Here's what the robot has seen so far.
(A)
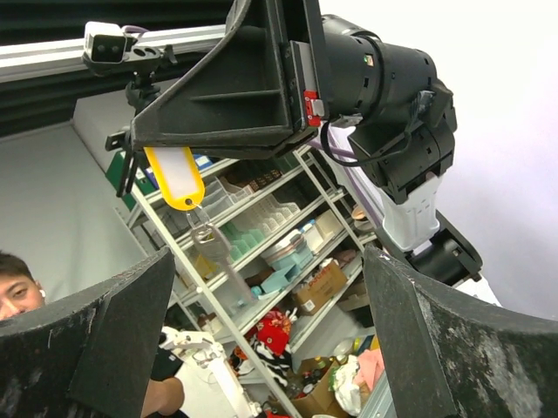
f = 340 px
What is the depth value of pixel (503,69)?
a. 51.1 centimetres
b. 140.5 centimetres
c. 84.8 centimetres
a
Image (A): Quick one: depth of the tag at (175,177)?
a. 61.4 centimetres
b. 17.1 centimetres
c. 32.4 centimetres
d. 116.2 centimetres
b
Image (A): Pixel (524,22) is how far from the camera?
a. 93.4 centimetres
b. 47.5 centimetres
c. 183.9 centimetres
b
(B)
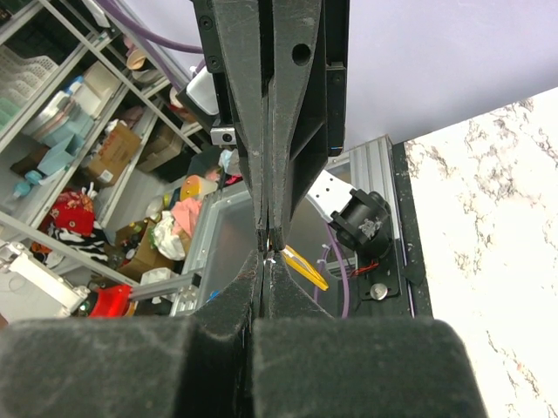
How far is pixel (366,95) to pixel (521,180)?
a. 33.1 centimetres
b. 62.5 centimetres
a
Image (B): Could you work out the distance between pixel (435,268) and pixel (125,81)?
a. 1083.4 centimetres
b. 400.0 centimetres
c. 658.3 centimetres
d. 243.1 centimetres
d
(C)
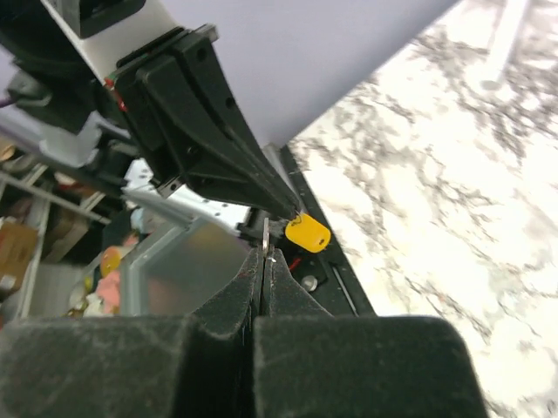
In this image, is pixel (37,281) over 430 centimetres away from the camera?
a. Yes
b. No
b
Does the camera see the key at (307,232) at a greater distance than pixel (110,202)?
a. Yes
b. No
b
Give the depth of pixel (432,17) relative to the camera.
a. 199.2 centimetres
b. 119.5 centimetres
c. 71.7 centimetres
c
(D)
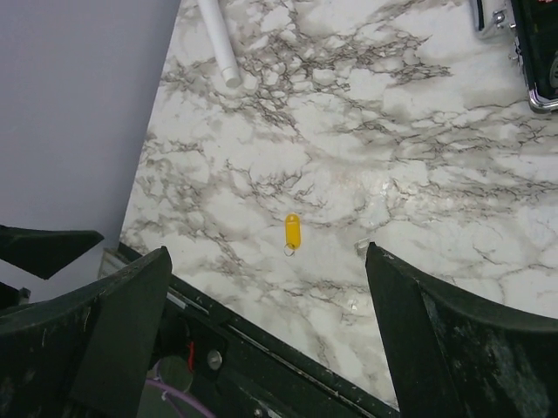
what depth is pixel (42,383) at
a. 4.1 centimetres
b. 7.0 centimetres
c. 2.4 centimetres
b
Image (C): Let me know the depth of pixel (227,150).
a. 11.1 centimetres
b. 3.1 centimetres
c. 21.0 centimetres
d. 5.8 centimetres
c
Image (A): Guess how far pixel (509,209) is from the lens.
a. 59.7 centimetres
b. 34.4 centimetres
a
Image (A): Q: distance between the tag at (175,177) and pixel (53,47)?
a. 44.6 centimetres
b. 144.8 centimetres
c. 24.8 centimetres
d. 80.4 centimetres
a
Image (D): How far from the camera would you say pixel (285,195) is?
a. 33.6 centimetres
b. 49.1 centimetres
b
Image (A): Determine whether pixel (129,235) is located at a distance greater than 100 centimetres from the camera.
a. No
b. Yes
b
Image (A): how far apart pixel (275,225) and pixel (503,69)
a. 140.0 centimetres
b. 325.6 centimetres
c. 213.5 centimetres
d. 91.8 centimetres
c
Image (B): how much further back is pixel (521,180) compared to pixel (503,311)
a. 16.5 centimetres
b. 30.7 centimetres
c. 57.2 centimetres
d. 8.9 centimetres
d
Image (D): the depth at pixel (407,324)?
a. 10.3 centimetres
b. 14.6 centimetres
a
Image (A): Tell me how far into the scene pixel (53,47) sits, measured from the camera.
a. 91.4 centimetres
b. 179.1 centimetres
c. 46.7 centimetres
c
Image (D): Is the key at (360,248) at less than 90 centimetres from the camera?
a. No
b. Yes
b
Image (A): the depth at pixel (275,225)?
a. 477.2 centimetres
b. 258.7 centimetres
b
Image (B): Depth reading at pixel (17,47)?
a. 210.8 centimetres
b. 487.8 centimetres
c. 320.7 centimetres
a
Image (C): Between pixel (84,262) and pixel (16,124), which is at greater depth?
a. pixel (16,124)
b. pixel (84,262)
b
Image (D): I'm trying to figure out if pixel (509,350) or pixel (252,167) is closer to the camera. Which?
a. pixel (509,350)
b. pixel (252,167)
a
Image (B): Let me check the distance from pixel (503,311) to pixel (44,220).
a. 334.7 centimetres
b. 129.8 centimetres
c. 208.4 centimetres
c
